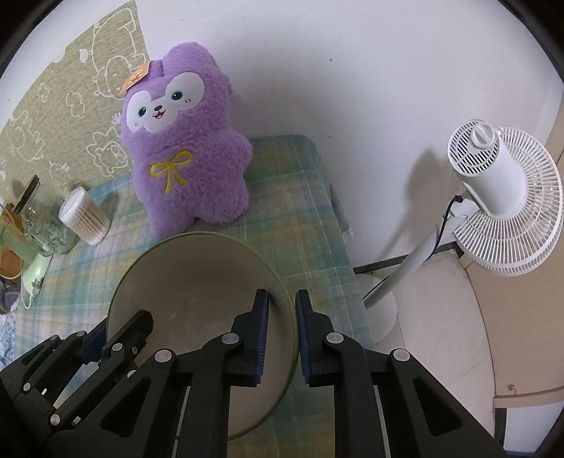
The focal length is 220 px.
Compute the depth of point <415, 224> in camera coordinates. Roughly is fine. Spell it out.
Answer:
Sixty centimetres
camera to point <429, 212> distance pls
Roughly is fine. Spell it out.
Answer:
Fifty-six centimetres
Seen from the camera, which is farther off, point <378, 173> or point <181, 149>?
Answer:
Point <378, 173>
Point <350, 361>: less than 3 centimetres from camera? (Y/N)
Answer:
N
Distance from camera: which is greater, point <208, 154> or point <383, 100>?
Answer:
Point <383, 100>
